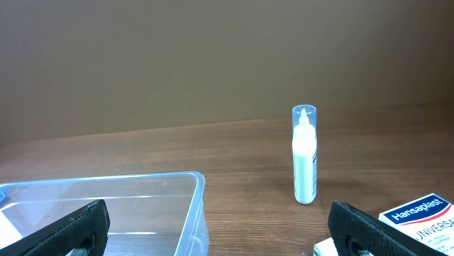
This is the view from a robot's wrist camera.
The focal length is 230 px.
How far are the fingers' ends from the Hansaplast box at pixel x=418, y=217?
1) 26.0 cm
2) 39.4 cm
3) 90.3 cm
4) 59.6 cm
Answer:
1)
